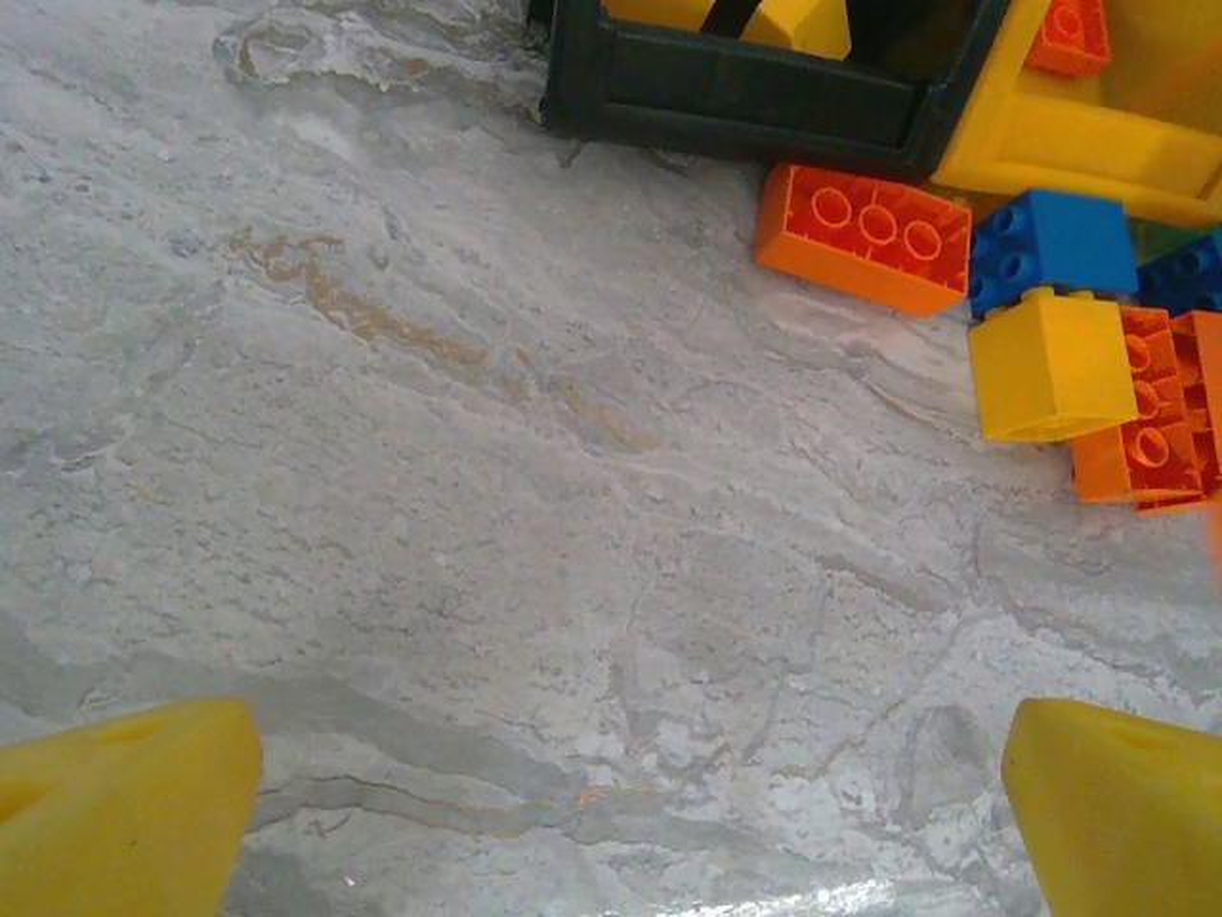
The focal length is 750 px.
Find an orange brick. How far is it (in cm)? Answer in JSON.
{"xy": [888, 243], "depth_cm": 23.1}
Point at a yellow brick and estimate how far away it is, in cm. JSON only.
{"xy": [1051, 358], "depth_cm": 22.2}
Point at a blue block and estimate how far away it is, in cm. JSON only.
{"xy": [1054, 239], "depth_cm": 23.3}
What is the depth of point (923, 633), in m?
0.23
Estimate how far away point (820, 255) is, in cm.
22.1
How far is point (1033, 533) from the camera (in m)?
0.25
